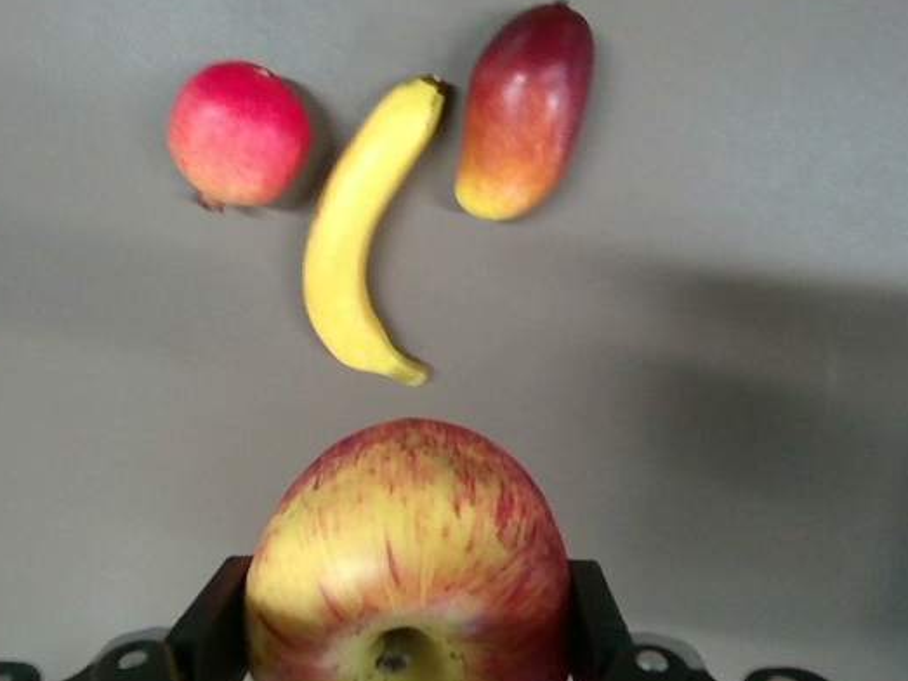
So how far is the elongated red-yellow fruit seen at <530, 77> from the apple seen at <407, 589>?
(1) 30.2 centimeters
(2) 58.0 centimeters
(1)
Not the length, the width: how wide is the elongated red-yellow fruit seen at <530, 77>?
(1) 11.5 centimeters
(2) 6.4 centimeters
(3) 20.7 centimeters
(2)
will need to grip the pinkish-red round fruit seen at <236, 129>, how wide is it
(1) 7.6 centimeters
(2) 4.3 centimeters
(1)
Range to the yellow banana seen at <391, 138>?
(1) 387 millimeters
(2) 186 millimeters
(1)
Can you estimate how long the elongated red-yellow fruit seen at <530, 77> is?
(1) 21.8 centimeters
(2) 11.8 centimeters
(2)
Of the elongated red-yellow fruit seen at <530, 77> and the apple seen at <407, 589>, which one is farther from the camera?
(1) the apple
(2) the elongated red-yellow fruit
(2)
